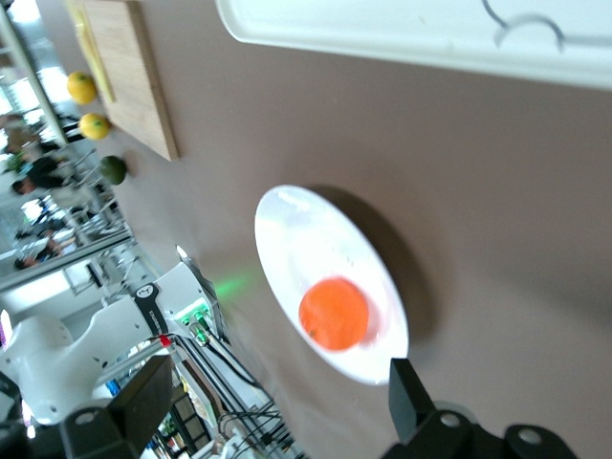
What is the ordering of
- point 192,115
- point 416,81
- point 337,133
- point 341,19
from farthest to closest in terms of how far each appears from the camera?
point 192,115 > point 337,133 > point 341,19 > point 416,81

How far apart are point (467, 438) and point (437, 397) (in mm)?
297

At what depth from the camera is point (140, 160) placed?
0.849 metres

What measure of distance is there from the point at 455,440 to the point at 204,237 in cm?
66.8

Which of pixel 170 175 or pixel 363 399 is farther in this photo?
pixel 170 175

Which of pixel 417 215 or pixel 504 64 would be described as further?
pixel 417 215

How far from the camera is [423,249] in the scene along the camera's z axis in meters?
0.293

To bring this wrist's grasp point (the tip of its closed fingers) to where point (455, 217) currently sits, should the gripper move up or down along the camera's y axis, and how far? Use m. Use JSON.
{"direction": "up", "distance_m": 0.069}

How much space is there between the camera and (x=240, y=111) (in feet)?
1.374

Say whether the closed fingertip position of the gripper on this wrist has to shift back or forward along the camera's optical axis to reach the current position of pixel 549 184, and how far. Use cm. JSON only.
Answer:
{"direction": "forward", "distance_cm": 3.8}

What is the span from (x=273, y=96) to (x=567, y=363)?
1.052 feet

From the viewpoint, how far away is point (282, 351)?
0.651 m

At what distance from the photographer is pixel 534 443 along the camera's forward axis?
92 millimetres

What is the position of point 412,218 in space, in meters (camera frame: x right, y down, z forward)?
(0.081, -0.010, 0.289)

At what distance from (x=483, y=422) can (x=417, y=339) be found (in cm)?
8.8

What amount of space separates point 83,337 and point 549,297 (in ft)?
2.693

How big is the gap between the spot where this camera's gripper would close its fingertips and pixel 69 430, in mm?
84

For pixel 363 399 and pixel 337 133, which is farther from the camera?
pixel 363 399

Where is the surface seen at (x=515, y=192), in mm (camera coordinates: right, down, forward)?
(123, -23, 218)

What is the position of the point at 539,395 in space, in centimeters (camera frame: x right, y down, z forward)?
(16.7, 11.9, 26.5)

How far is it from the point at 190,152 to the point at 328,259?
1.065 ft

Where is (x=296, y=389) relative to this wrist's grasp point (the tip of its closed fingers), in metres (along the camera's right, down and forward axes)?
(-0.011, 0.233, 0.516)

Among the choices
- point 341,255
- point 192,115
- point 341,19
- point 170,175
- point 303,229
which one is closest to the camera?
point 341,19

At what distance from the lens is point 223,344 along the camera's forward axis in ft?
3.205

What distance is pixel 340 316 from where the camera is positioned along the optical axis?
1.164 ft

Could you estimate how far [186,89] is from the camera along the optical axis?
0.499 meters

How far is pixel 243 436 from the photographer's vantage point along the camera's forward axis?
55.21 inches
